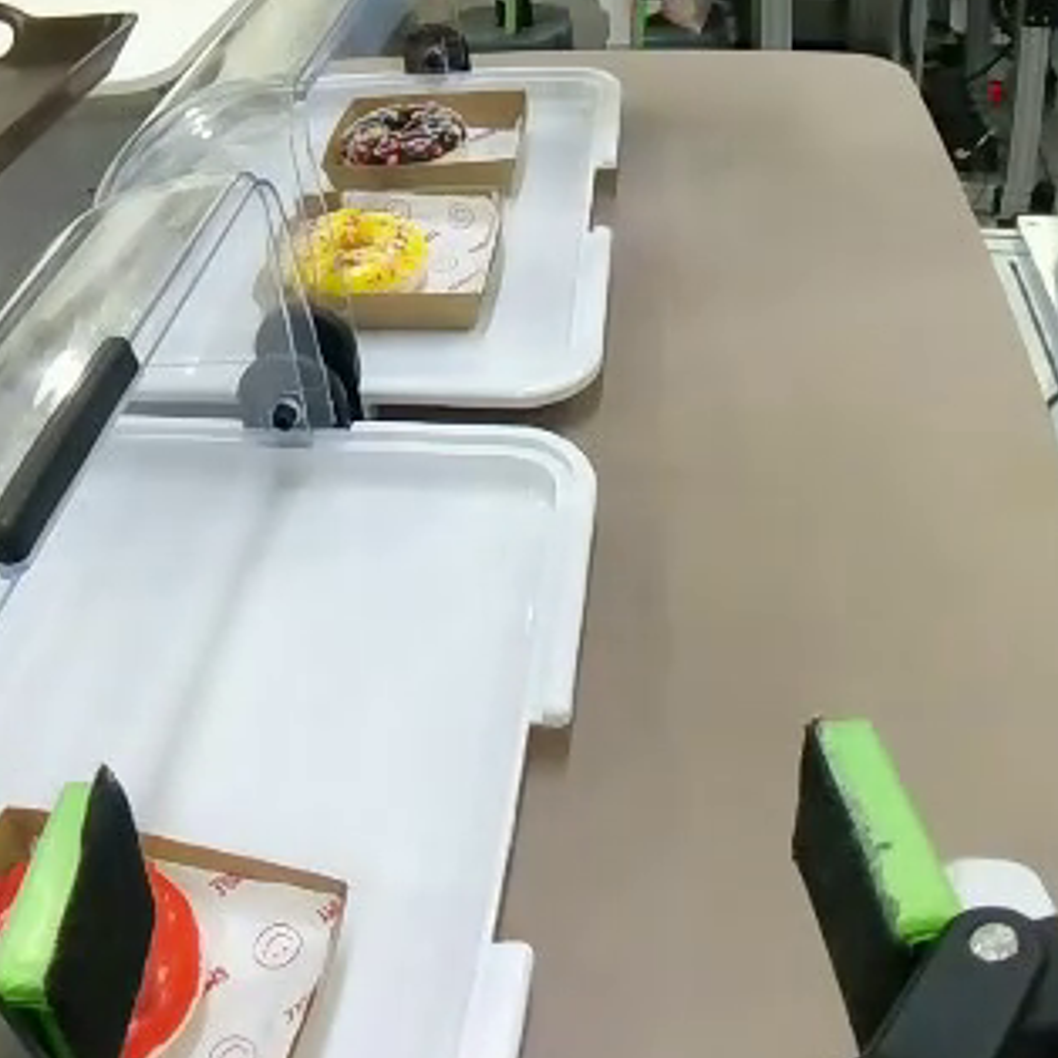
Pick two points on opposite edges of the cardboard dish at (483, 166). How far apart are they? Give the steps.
Real span: about 14.9 cm
Edge pixels: (331, 141), (523, 141)
Apparent span = 523 - 331 = 192 px
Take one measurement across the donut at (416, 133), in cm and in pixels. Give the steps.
Real span: about 8.9 cm
Edge pixels: (347, 140), (468, 127)
Apparent span = sqrt((468 - 347)^2 + (140 - 127)^2) = 122 px
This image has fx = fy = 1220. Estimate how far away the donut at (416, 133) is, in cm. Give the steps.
Distance from the camera = focal length * real span / apparent span = 1220 * 8.9 / 122 = 89.0 cm
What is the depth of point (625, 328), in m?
0.710
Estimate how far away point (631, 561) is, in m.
0.559
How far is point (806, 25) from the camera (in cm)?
266.5
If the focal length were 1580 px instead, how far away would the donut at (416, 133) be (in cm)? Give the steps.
Distance from the camera = focal length * real span / apparent span = 1580 * 8.9 / 122 = 115.3 cm
